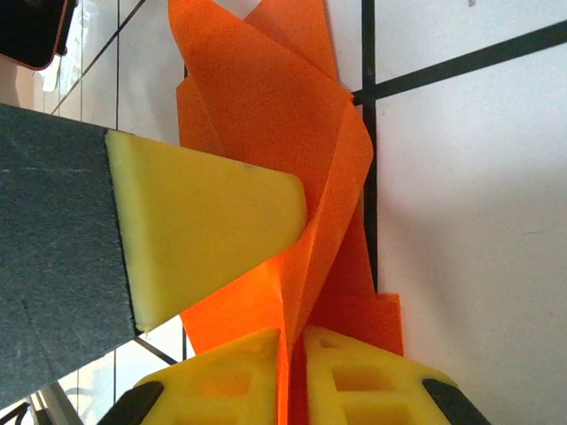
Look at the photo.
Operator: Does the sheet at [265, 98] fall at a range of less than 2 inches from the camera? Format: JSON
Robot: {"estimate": false}
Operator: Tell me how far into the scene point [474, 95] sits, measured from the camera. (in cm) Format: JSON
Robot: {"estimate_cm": 7.1}
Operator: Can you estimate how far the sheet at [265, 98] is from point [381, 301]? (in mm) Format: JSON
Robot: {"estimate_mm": 71}
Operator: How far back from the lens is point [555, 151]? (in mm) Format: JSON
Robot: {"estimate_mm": 61}
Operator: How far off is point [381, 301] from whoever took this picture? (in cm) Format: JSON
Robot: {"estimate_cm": 8.5}
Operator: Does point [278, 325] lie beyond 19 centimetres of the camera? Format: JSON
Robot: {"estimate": false}
